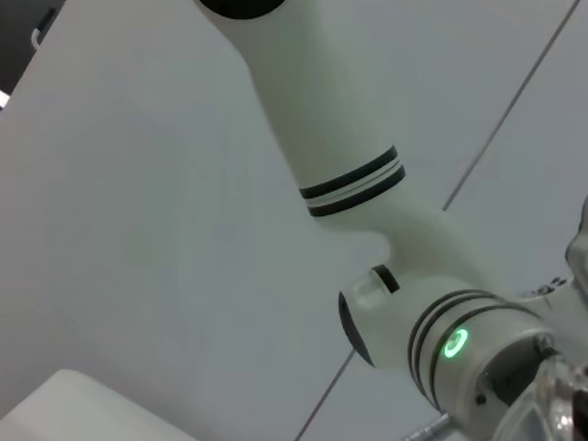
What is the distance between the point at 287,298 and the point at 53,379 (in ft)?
0.690

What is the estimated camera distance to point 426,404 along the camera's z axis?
76.6 cm

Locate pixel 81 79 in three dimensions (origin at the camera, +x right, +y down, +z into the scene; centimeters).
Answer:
(-18.2, -12.1, 73.0)

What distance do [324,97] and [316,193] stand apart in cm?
4.7

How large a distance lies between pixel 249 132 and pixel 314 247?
117 millimetres

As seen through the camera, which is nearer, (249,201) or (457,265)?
(457,265)

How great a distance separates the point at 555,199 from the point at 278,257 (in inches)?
10.09

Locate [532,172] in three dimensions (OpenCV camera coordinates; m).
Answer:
(0.215, -0.043, 0.752)

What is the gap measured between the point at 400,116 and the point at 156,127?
0.215m

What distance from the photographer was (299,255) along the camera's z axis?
74.9cm

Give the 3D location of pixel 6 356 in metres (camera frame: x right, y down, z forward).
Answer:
(-0.254, 0.120, 0.742)

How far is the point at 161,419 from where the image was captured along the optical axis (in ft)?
2.434

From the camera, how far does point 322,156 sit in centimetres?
39.2

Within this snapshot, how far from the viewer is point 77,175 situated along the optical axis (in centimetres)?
73.5

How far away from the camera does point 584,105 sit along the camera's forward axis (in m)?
0.746

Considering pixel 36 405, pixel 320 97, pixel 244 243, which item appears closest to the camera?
pixel 320 97

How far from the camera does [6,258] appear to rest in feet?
2.418

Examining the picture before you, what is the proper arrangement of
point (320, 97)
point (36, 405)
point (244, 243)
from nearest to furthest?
point (320, 97) → point (36, 405) → point (244, 243)

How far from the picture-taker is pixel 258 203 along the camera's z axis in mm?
744

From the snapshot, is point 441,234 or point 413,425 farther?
point 413,425

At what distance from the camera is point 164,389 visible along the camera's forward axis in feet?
2.466

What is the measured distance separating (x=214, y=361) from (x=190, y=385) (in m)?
0.030
